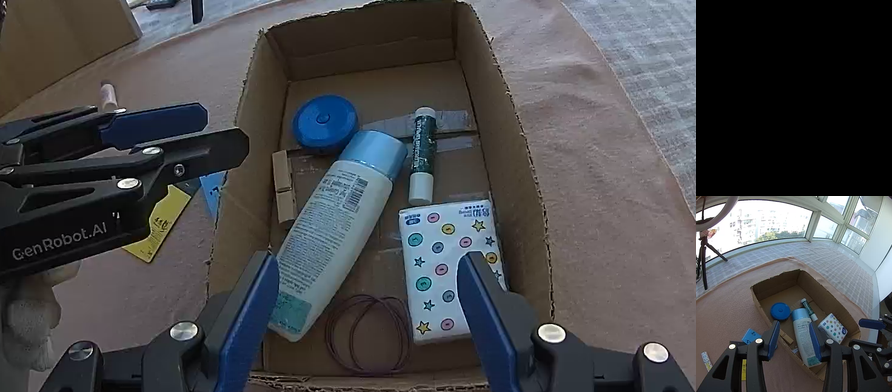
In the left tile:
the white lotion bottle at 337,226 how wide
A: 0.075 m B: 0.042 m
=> B: 0.042 m
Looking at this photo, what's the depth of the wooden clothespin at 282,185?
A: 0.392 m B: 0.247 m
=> B: 0.247 m
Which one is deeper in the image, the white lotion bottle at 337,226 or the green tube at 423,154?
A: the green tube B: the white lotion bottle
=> A: the green tube
